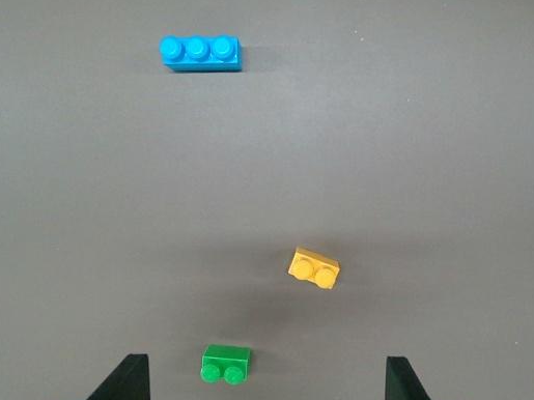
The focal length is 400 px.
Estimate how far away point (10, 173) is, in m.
0.552
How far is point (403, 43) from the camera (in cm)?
52.8
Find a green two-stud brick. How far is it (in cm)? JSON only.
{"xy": [223, 362], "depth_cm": 54.7}
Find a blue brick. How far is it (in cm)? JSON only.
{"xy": [195, 53], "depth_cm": 48.1}
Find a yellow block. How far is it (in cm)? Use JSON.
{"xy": [310, 266], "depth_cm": 51.9}
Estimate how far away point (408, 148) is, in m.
0.546
